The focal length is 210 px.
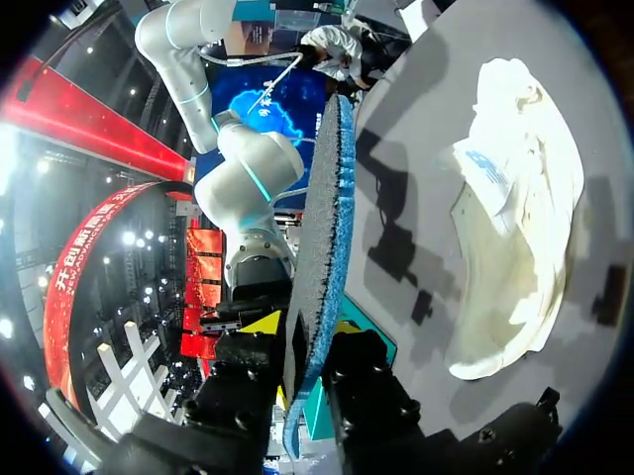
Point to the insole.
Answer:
[322,219]

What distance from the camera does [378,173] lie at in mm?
456

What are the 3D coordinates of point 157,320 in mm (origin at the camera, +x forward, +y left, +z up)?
(4938, 4851, -2632)

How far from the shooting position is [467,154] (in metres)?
0.073

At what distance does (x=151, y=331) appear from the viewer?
14.898 ft

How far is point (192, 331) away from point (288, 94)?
25.050 ft

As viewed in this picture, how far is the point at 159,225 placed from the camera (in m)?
5.184

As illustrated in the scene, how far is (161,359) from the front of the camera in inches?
185.62

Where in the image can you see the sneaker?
(515,228)

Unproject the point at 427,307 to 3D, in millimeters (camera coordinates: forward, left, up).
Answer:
(275, -181, -109)

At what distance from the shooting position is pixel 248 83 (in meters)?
1.916

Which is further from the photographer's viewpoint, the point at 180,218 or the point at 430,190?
the point at 180,218

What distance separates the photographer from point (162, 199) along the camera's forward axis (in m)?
5.142

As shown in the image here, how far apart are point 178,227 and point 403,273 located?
7482mm

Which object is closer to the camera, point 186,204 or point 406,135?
point 406,135

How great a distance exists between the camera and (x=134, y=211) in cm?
389.0

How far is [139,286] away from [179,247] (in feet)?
7.303

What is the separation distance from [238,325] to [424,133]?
386 mm
